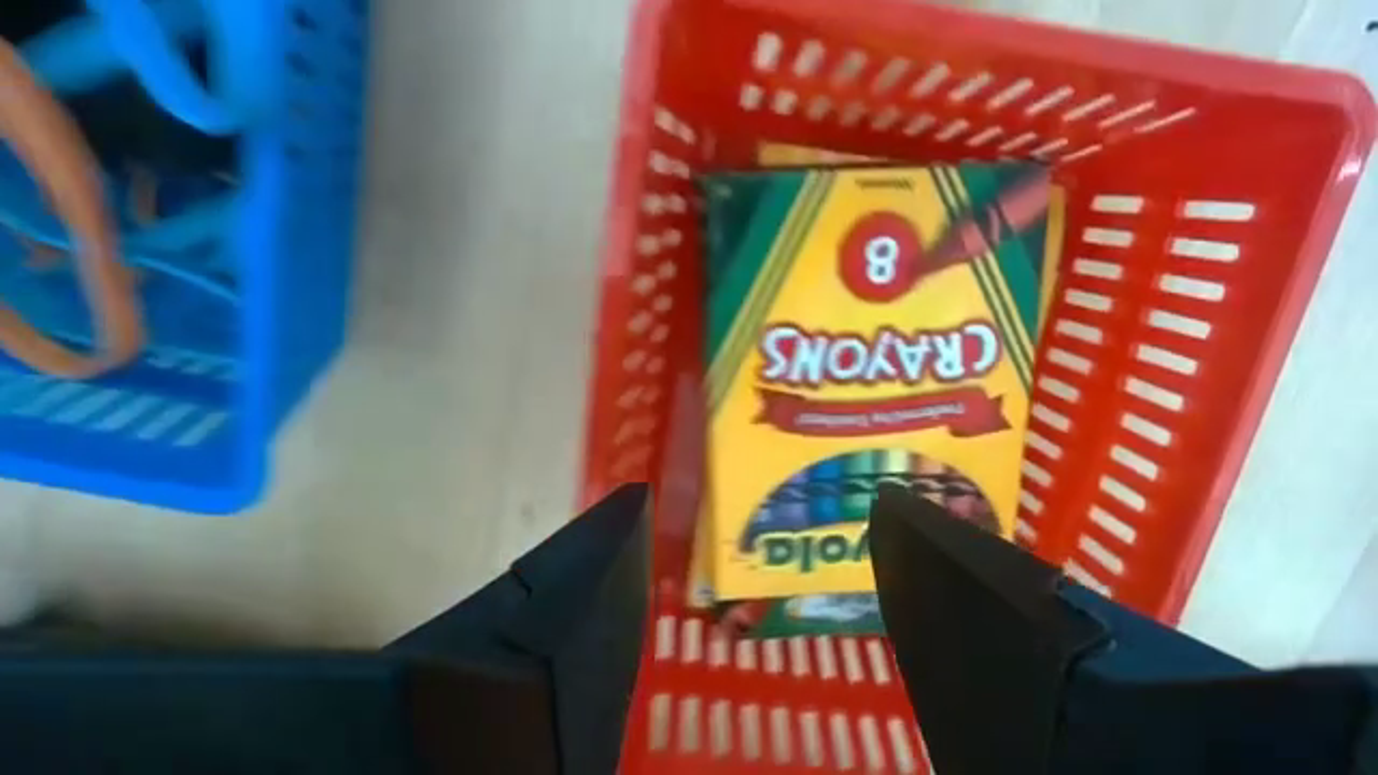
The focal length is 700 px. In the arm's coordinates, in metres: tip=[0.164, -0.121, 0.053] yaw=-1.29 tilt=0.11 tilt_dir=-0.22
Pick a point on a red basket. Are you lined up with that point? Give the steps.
Red basket: at (1202, 147)
Going straight down, the gripper lands at: (732, 433)
Error right in the image ≈ 0.081 m
Error up in the image ≈ 0.057 m
Image right, in the arm's axes = (cos(yaw), sin(yaw)) = (cos(-1.29), sin(-1.29)) = (0.277, -0.961)
Image up, in the arm's axes = (-sin(yaw), cos(yaw)) = (0.961, 0.277)
Move = error right × image right + error up × image up = 0.081 × (0.277, -0.961) + 0.057 × (0.961, 0.277) = (0.077, -0.062) m
Target = tip + move = (0.164, -0.121) + (0.077, -0.062) = (0.241, -0.183) m
Length of the move = √(0.077² + (-0.062)²) = 0.099 m
Lined up (within 0.02 m)? 0.099 ≥ 0.02, so no
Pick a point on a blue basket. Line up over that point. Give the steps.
Blue basket: at (151, 433)
Going straight down, the gripper lands at: (732, 433)
Error right in the image ≈ -0.110 m
Error up in the image ≈ 0.007 m
Image right, in the arm's axes = (cos(yaw), sin(yaw)) = (cos(-1.29), sin(-1.29)) = (0.277, -0.961)
Image up, in the arm's axes = (-sin(yaw), cos(yaw)) = (0.961, 0.277)
Move = error right × image right + error up × image up = -0.110 × (0.277, -0.961) + 0.007 × (0.961, 0.277) = (-0.024, 0.108) m
Target = tip + move = (0.164, -0.121) + (-0.024, 0.108) = (0.140, -0.013) m
Length of the move = √((-0.024)² + 0.108²) = 0.111 m
Lined up before moving (within 0.02 m)? 0.111 ≥ 0.02, so no
